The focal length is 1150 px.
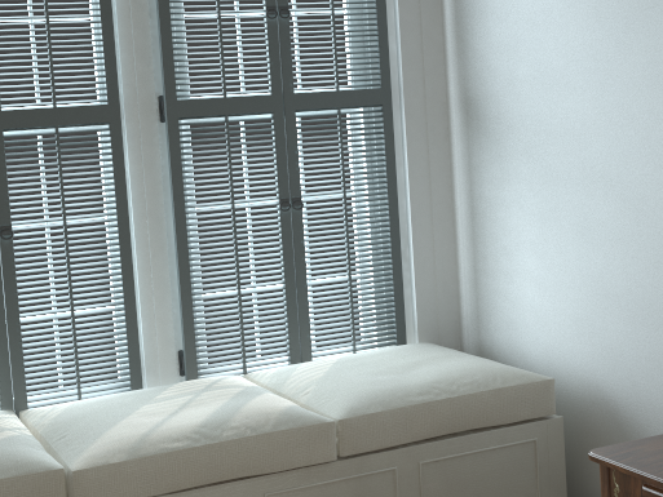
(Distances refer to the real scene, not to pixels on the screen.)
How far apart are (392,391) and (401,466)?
23 cm

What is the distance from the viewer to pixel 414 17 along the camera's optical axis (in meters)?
4.23

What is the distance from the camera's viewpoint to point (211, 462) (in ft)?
10.3

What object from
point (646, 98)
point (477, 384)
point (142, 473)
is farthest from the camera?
point (477, 384)

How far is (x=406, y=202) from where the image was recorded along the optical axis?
14.1 ft

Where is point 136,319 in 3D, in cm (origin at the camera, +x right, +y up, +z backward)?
(-66, -24, -383)

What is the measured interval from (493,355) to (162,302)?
1.22 metres

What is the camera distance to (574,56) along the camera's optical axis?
11.8ft

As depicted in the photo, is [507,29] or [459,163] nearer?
[507,29]

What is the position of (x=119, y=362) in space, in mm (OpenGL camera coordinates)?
(-711, -381, -3826)

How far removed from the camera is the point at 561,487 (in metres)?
3.71

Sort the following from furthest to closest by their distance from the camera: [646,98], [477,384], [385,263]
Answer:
1. [385,263]
2. [477,384]
3. [646,98]

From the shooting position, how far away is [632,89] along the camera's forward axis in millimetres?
3378

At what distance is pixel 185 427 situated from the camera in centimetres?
322

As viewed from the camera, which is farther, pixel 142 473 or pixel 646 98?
pixel 646 98

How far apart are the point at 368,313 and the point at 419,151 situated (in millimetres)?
630

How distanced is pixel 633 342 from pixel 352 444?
909mm

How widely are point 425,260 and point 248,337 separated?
0.76 m

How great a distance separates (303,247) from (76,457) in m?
1.29

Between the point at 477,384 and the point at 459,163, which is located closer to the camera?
the point at 477,384

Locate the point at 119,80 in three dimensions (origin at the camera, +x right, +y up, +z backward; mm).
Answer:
(-713, 565, -3815)

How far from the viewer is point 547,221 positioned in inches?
151

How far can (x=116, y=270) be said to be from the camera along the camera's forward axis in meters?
3.89
